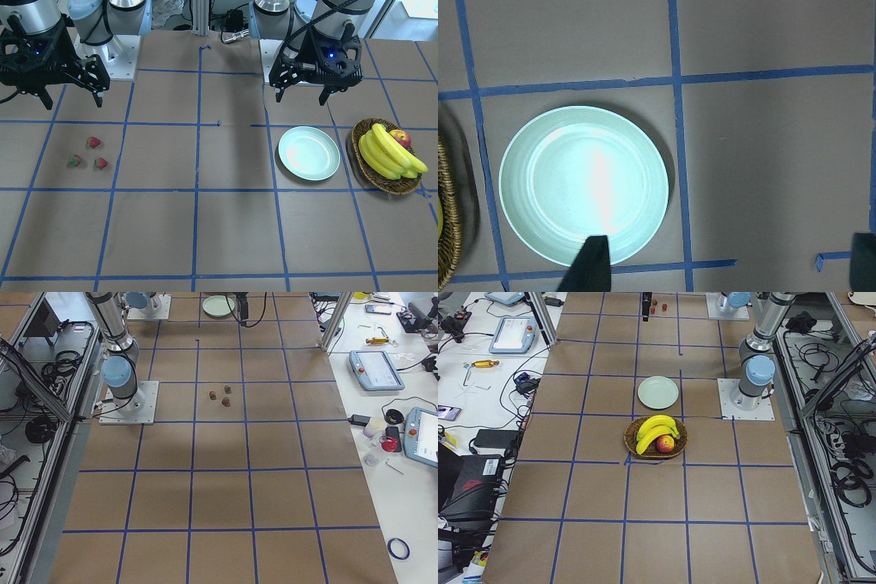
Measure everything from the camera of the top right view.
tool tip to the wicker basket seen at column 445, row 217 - 45.0 centimetres.
